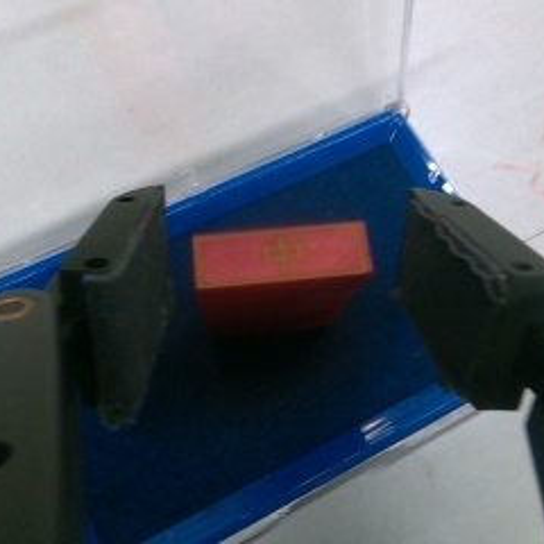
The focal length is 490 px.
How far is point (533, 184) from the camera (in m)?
0.162
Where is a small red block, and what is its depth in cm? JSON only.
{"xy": [282, 275], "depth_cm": 9.3}
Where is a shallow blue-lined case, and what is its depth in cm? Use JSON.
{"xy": [316, 454], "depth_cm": 11.9}
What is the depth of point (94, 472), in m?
0.118
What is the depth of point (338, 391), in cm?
12.5
